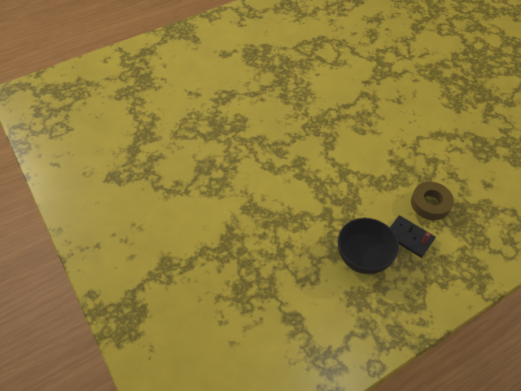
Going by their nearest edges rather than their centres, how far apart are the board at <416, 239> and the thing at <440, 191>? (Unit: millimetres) 26 mm.
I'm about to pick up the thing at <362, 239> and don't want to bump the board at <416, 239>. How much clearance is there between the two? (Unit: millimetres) 11 mm.
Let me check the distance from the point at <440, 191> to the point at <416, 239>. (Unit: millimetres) 103 mm.
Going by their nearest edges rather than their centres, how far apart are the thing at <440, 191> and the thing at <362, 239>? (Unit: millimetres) 80 mm.
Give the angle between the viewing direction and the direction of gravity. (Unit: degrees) 36°.
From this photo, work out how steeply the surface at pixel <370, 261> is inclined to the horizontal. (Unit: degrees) 0°.
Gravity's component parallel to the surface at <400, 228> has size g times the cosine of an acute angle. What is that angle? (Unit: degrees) 89°.
